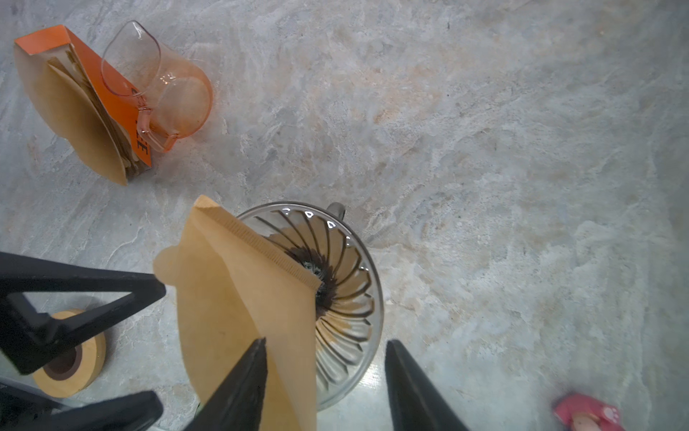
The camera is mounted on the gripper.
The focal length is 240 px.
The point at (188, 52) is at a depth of 36 cm.
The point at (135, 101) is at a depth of 29 cm.
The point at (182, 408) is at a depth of 31 cm.
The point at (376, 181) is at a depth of 31 cm.
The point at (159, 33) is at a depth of 38 cm.
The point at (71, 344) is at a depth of 13 cm.
